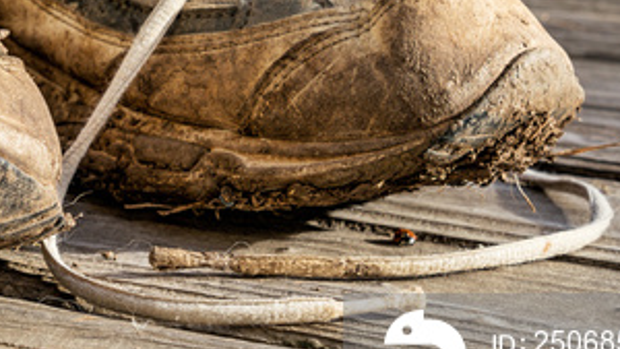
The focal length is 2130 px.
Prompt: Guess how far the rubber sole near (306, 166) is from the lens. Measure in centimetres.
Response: 47.6

